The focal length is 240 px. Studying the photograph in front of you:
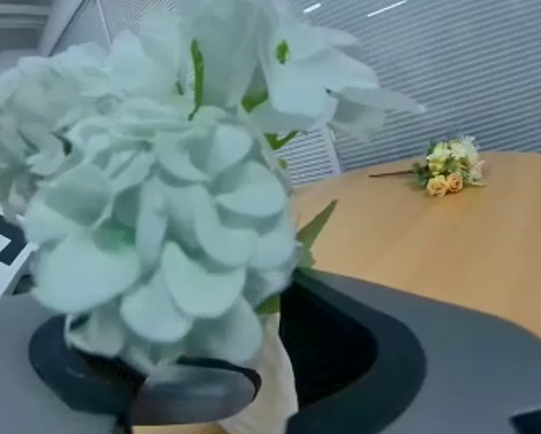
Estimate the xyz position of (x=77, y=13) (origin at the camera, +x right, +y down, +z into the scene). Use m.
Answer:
(-1.437, -1.471, 1.024)

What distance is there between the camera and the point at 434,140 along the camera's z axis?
79.4 centimetres

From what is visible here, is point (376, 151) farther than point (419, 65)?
Yes

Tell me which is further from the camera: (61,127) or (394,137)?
(394,137)

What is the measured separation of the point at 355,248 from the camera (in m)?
0.442

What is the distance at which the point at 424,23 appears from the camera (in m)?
0.609

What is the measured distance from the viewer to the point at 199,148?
65 mm

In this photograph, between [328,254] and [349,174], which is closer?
[328,254]

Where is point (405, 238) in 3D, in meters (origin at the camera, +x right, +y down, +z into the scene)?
(0.228, 0.044, 0.412)

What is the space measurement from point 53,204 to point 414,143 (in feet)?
3.294

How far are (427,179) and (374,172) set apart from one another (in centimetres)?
24.0

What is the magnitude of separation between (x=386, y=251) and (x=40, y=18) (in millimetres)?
2994

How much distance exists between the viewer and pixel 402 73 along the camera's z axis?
721 millimetres

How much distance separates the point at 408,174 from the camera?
63.8 centimetres

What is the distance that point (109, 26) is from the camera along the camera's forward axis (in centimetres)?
99.1

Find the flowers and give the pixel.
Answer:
[169,203]

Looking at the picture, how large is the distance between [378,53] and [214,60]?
36.03 inches

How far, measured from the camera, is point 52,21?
3.684 ft
